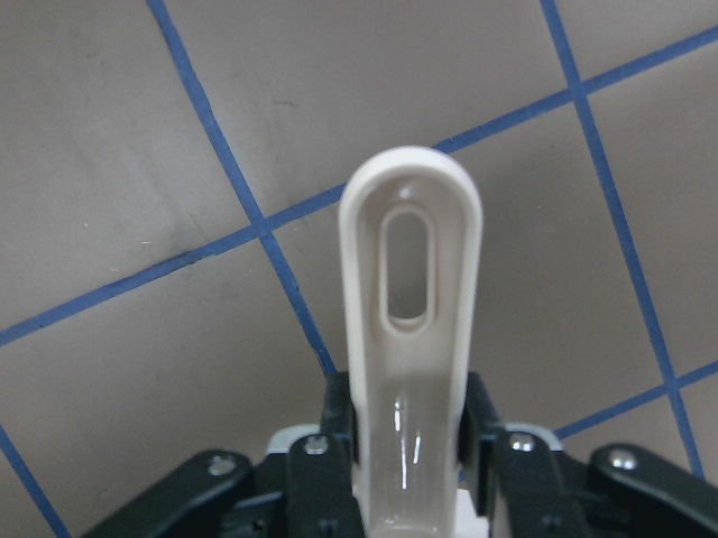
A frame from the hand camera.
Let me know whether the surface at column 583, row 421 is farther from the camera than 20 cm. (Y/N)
Y
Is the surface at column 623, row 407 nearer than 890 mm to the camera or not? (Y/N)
Y
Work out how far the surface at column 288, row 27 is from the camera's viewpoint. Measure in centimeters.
roughly 34.3 cm
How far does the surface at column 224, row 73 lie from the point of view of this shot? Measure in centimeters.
roughly 34.5 cm
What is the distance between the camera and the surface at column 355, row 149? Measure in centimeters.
roughly 36.0 cm
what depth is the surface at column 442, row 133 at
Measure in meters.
roughly 0.362 m
